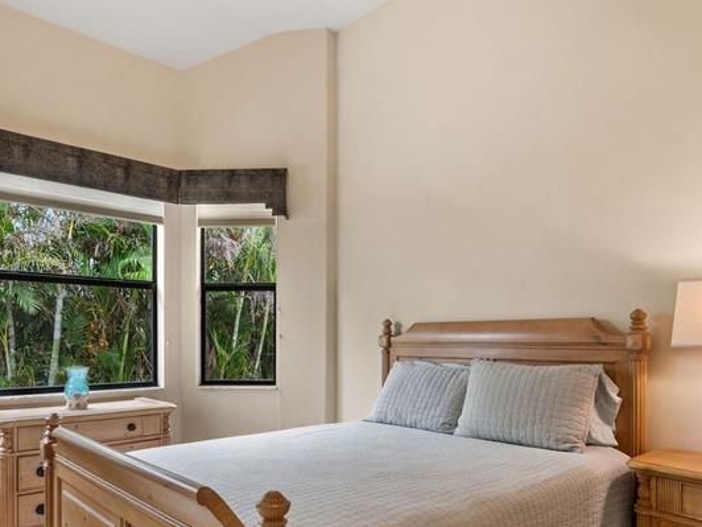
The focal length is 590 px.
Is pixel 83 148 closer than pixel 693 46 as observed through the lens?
No

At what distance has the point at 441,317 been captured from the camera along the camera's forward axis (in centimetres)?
353

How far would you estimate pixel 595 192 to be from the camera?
2.99 meters

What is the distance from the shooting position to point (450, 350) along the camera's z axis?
3352 mm

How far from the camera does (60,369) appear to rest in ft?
12.4

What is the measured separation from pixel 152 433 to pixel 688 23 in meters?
3.47

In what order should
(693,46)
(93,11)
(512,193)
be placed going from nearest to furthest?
1. (693,46)
2. (512,193)
3. (93,11)

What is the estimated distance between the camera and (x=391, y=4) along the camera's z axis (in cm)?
407

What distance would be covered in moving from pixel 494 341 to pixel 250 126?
241 cm

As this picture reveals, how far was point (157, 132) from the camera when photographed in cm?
445

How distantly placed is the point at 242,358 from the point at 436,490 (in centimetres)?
271

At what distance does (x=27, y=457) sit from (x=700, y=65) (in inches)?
147

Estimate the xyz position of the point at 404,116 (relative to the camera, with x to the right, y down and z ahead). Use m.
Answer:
(0.32, -0.90, 3.90)

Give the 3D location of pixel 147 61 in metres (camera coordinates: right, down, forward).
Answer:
(-1.51, -1.45, 4.46)

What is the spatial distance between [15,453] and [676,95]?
144 inches

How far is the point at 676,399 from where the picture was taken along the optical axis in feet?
8.64

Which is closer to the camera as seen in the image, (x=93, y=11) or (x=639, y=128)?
(x=639, y=128)

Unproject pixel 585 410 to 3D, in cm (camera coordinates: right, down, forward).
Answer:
(100, 64, 256)

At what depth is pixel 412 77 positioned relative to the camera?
12.7 feet

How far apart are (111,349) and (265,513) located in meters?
3.30

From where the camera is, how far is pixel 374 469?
207 cm

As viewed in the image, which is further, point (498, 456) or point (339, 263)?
point (339, 263)

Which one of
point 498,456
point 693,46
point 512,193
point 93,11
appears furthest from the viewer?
point 93,11
